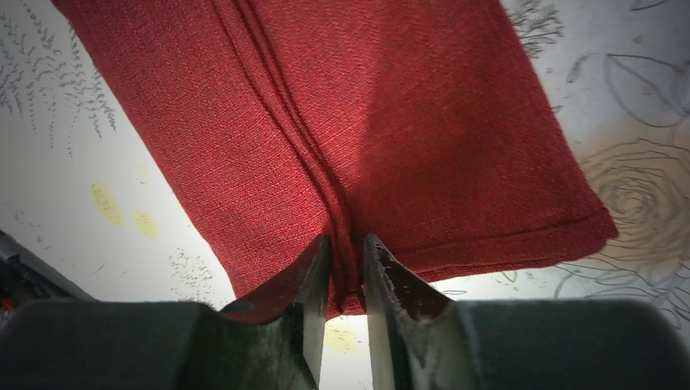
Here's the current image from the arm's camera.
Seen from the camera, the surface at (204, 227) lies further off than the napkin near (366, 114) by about 0.045m.
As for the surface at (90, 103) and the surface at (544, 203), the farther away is the surface at (90, 103).
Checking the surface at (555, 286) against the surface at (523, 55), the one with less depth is the surface at (523, 55).
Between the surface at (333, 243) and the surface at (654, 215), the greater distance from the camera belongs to the surface at (333, 243).
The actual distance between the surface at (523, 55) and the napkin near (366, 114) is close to 0.052m.
